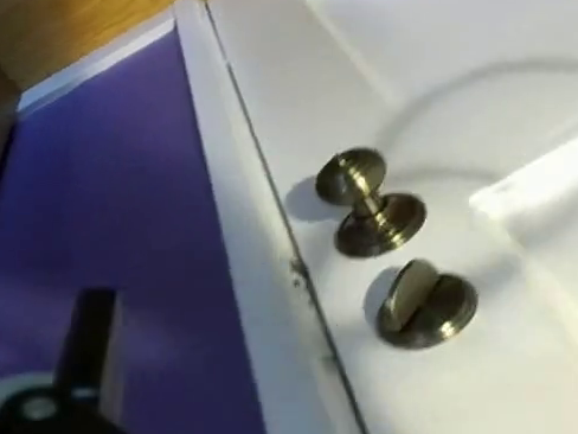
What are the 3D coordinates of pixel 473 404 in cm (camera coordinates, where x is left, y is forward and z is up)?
(-9.1, 44.8, -9.4)

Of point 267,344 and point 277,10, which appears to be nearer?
point 267,344

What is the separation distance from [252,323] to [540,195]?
20.9 cm

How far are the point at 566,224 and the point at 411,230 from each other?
0.10 meters

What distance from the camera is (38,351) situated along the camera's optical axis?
0.71 m

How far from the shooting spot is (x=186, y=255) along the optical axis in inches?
28.74

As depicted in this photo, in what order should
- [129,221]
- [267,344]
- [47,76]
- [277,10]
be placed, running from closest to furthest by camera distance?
[267,344] → [129,221] → [277,10] → [47,76]

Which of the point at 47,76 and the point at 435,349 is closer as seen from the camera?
the point at 435,349

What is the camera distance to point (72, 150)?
3.573 feet

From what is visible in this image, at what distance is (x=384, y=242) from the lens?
59.1 centimetres

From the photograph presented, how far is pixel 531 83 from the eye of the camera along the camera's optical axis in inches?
27.25

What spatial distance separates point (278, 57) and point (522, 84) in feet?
1.19

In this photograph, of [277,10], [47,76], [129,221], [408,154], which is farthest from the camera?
[47,76]

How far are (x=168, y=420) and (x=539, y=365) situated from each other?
239mm

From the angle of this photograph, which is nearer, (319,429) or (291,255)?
(319,429)

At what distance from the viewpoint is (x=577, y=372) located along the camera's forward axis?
439 mm

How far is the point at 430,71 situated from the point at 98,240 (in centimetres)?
34.7

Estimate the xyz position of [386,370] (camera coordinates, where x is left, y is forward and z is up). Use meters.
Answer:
(-0.053, 0.491, -0.085)

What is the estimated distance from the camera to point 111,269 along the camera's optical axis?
0.77 metres

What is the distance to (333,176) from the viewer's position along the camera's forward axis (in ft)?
2.02

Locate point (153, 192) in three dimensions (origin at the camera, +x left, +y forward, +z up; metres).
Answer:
(0.137, 0.864, 0.025)

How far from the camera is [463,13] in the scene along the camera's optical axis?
34.44 inches

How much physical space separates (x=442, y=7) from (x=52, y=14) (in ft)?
2.25
